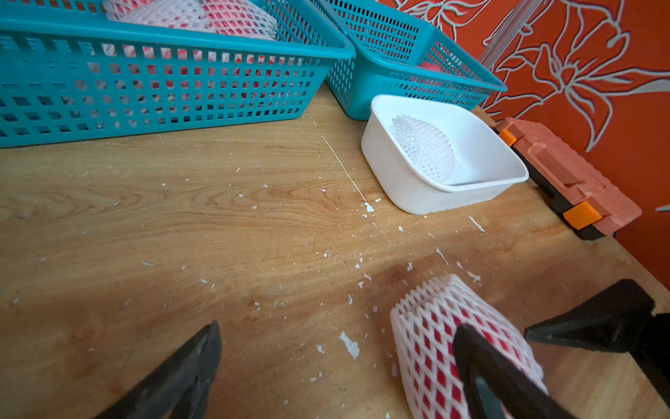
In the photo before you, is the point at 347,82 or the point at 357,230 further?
the point at 347,82

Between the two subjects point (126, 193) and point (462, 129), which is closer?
point (126, 193)

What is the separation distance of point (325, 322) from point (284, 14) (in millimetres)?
387

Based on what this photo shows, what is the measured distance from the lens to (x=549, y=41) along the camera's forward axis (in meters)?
0.602

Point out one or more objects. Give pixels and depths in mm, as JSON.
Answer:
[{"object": "netted apple", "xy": [428, 326], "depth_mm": 175}]

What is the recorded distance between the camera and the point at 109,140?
0.698ft

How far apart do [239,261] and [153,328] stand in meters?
0.064

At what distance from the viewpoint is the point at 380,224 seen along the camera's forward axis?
10.68 inches

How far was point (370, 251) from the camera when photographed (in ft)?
0.801

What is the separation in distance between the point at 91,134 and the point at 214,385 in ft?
0.713

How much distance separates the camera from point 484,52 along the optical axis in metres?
0.710

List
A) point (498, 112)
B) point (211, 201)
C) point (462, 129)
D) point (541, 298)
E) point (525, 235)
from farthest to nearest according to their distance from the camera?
point (498, 112), point (462, 129), point (525, 235), point (541, 298), point (211, 201)

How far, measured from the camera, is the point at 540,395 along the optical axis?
6.2cm

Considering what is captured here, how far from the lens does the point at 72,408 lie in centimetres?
12.0

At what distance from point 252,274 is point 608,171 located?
0.779 meters

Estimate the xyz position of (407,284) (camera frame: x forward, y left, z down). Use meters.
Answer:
(0.236, -0.068, 0.077)

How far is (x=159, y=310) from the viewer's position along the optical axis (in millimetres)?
155

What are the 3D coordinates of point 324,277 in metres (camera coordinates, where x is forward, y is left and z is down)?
(0.209, 0.013, 0.063)
